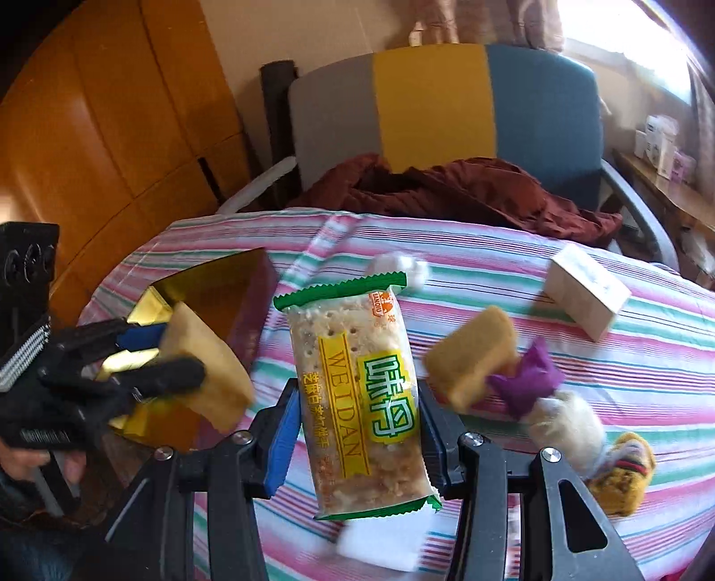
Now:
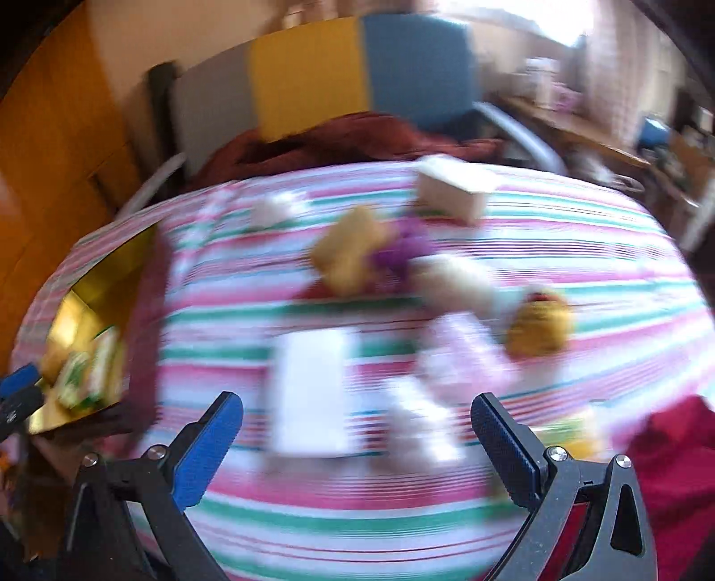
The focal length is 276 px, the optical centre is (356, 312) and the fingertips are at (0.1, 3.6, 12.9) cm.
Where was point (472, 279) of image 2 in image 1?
[589, 436]
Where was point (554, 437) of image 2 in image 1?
out of view
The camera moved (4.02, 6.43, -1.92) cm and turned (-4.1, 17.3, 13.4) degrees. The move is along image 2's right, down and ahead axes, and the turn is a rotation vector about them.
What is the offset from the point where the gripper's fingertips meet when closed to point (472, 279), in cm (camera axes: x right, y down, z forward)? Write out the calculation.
Match in image 1: (589, 436)
Lens distortion: too large to triangulate
Depth by eye ≈ 19.6 cm
Right of the camera ≈ 8.9 cm
Down from the camera ≈ -2.6 cm
From the fingertips = (right, down, depth) - fingertips = (8.9, -2.6, 19.6) - (0.1, 3.6, 12.9) = (8.8, -6.2, 6.7) cm
Is that point where the fingertips would close? no
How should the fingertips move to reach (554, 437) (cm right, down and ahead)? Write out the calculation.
Match in image 1: out of view, so can't triangulate
Depth by eye ≈ 13.6 cm
Right of the camera ≈ 13.5 cm
Down from the camera ≈ 8.4 cm
From the fingertips = (right, down, depth) - fingertips = (13.5, 8.4, 13.6) - (0.1, 3.6, 12.9) = (13.4, 4.8, 0.7) cm
Is that point where the fingertips would close? no
